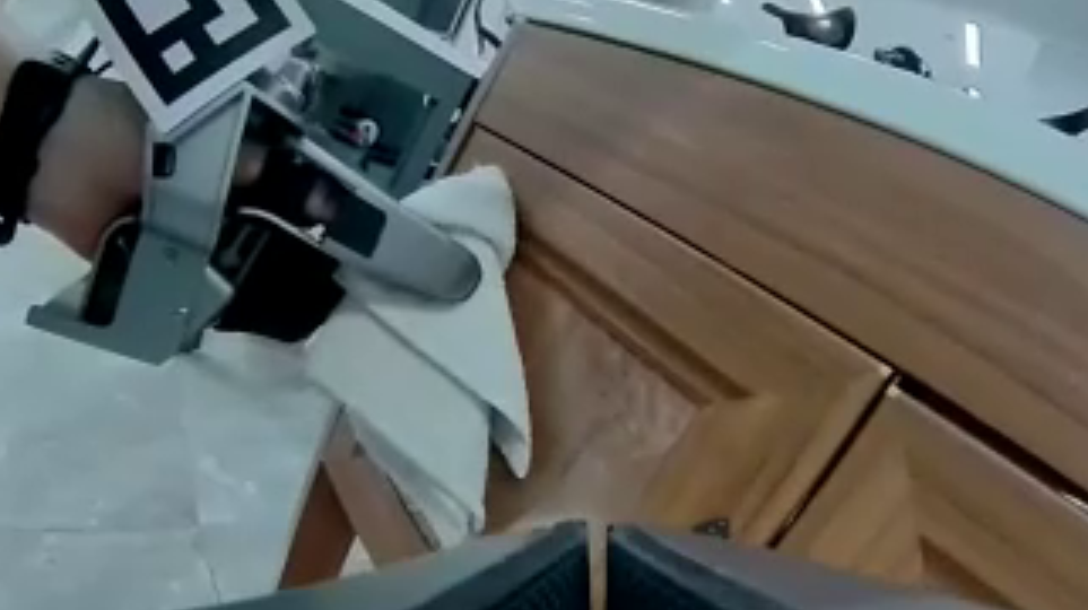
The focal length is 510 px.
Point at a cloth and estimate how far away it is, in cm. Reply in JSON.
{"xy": [425, 381], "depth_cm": 22.2}
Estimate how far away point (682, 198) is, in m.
0.21
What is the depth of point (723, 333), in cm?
19.0
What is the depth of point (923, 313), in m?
0.15
